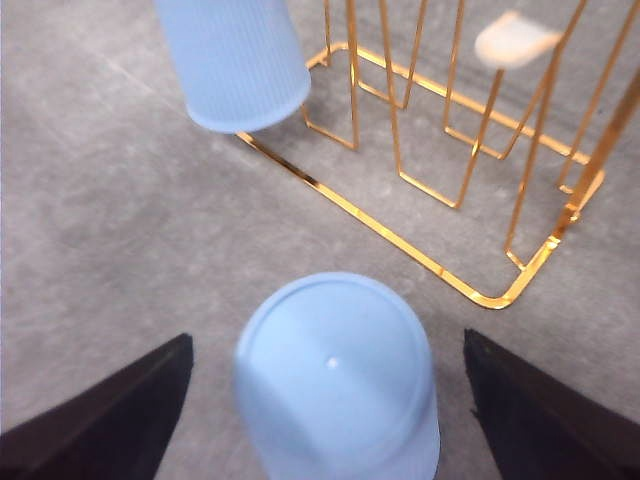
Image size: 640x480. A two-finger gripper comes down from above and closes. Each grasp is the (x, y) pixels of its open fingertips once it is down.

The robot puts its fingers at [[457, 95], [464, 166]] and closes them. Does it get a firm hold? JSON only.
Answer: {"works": false, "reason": "misses"}

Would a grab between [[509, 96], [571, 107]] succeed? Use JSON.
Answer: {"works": true}

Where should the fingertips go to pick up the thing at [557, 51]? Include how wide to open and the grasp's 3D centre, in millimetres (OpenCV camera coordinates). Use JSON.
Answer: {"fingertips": [[520, 78], [582, 128]], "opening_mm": 35, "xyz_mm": [89, -55, 182]}

